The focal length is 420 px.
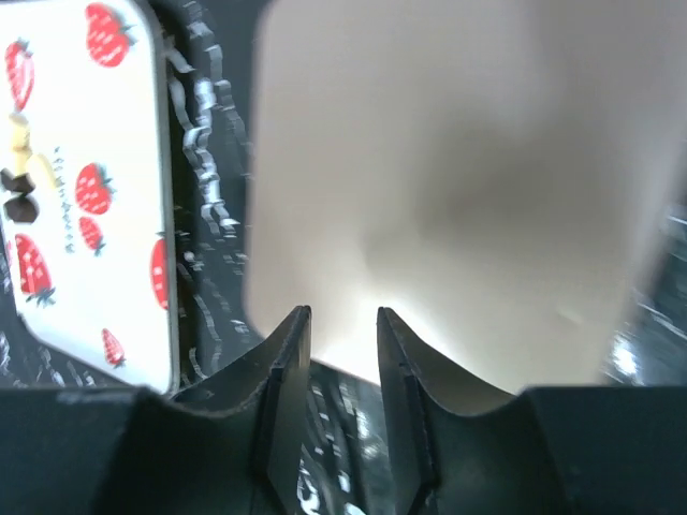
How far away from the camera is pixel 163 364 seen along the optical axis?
0.39 meters

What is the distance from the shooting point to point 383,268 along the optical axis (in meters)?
0.20

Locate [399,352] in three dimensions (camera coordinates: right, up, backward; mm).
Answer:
(12, -21, -100)

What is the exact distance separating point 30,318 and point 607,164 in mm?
585

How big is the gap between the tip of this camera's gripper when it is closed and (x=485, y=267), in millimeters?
68

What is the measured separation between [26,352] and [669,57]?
0.69 metres

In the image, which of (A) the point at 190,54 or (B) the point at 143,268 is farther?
(B) the point at 143,268

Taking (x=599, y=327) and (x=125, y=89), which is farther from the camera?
(x=125, y=89)

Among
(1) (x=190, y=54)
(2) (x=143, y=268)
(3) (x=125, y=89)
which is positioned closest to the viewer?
(1) (x=190, y=54)

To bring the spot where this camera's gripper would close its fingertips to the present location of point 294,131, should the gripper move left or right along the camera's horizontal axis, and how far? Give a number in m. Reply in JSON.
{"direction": "left", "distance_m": 0.024}

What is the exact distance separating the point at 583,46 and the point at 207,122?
25.2 centimetres

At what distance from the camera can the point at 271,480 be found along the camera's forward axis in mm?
71

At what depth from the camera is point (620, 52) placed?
140 millimetres

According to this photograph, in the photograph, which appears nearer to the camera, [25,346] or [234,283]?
[234,283]

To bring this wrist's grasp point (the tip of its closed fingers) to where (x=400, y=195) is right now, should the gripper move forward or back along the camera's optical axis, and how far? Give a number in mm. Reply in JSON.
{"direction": "forward", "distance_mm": 37}

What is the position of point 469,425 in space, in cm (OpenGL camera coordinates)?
(1.3, -1.7, -4.4)

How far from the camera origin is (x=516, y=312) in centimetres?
17.5

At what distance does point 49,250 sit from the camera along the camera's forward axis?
1.467 ft

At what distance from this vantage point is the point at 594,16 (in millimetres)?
141

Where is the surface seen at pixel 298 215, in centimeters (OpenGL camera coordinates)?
(-2.5, 2.4, -21.4)

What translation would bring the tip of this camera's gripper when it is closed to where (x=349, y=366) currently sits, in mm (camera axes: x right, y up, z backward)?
(3, -35, -72)

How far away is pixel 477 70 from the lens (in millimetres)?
161

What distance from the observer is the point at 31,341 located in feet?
1.73

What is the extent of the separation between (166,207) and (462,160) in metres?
0.25

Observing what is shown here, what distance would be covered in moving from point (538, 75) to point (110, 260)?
395mm

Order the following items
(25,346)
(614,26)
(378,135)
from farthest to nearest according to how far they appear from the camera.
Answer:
(25,346) → (378,135) → (614,26)

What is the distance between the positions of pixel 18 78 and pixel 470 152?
44.8 centimetres
